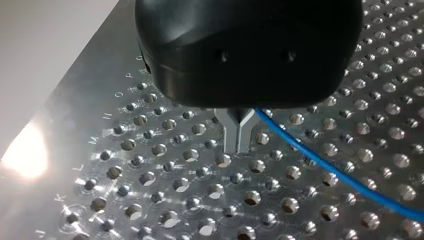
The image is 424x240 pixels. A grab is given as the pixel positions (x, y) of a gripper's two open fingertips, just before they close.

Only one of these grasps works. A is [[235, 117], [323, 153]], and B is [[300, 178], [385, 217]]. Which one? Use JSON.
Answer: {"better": "A", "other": "misses"}

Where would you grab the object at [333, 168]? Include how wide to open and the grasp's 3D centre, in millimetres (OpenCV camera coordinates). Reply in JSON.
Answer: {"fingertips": [[225, 118], [375, 169]], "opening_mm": 87, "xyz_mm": [46, 7, 175]}

